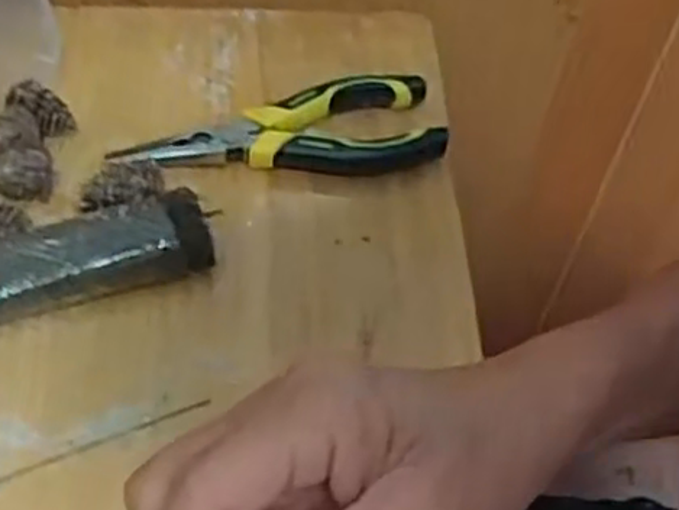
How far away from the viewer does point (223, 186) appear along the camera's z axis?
444 mm

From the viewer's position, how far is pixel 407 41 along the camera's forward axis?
1.699 ft

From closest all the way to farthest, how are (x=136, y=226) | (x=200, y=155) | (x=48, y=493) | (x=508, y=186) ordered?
(x=48, y=493) < (x=136, y=226) < (x=200, y=155) < (x=508, y=186)

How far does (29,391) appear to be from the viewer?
0.375m

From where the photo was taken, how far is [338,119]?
47.7 cm

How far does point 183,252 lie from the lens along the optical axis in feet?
1.314

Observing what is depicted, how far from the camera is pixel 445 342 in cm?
40.1

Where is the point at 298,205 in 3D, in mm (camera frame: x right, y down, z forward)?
(-19, -23, 434)

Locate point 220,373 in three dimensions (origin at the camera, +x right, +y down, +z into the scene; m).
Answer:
(-0.049, 0.049, 0.386)

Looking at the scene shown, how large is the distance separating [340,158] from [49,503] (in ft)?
0.673

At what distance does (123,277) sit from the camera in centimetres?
39.6

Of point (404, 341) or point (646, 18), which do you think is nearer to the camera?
point (404, 341)

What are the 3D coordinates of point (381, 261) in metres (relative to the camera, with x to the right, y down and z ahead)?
(0.019, 0.003, 0.424)

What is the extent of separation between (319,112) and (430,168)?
0.063 metres

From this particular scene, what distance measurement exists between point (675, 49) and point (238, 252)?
39.0 centimetres

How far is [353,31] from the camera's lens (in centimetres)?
52.1

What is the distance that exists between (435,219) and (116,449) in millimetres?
179

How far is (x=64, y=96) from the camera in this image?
1.544ft

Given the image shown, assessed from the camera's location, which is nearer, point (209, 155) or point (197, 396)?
point (197, 396)

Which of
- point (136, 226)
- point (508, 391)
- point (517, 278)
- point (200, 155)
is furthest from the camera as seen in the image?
point (517, 278)

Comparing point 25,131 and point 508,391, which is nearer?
point 508,391

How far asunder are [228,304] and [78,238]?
7.0 cm

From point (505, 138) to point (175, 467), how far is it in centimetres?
52.6
